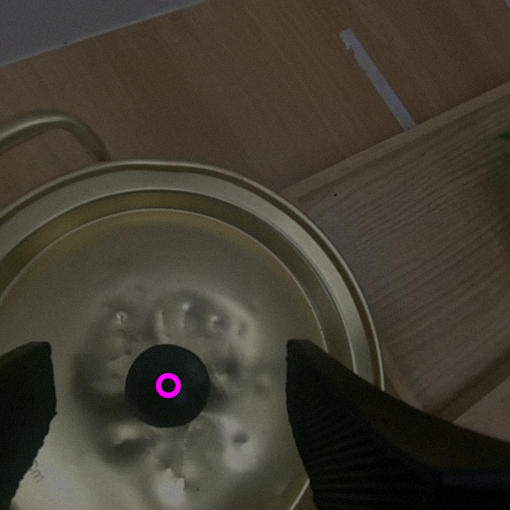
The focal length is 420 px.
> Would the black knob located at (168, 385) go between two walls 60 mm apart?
yes
